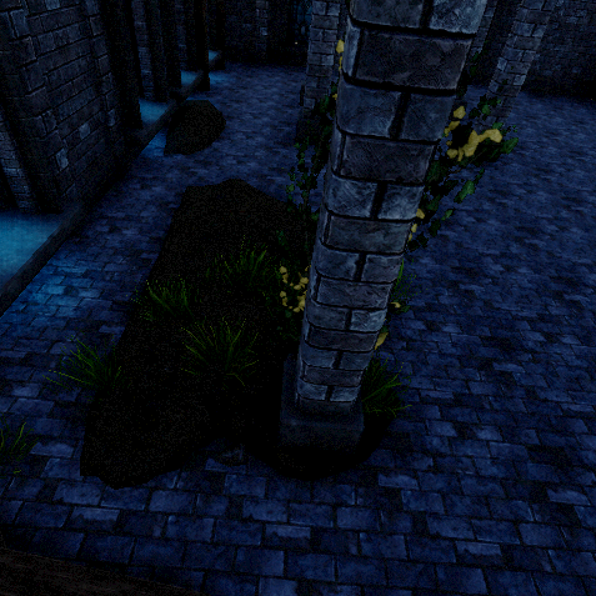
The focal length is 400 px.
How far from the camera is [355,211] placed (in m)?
2.12

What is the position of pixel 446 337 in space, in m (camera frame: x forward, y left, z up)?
(4.91, -1.80, -0.51)

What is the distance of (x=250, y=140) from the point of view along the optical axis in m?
9.46

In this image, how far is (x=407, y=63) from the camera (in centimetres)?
171

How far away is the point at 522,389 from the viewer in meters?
4.39

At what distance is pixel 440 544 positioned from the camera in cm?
302

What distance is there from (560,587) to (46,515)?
3913 millimetres

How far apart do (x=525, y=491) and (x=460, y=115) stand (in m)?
3.16

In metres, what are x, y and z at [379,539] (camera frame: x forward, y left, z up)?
(3.00, -0.63, -1.90)

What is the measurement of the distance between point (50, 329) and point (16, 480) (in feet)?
5.87

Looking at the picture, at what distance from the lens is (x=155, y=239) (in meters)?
5.95

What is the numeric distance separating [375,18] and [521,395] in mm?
4014

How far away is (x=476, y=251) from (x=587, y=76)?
1412cm

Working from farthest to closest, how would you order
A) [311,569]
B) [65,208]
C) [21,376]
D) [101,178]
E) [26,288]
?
[101,178]
[65,208]
[26,288]
[21,376]
[311,569]

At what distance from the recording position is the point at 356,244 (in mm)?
2234

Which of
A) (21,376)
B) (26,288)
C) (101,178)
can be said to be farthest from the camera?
(101,178)

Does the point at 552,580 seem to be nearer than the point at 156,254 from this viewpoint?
Yes

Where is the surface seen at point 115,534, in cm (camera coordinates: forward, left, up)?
(281, 138, -178)

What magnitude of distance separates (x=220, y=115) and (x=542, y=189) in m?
7.72

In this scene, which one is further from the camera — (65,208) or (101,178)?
(101,178)

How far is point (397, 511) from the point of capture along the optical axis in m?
3.19

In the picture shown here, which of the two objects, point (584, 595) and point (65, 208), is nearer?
point (584, 595)

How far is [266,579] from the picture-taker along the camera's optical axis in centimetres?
270
